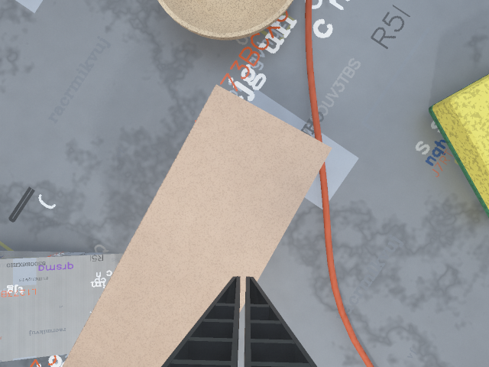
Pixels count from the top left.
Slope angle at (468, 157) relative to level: 90 deg
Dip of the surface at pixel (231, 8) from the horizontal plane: 0 deg
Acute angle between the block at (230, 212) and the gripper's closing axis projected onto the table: 62 deg
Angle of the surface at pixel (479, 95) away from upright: 90 deg
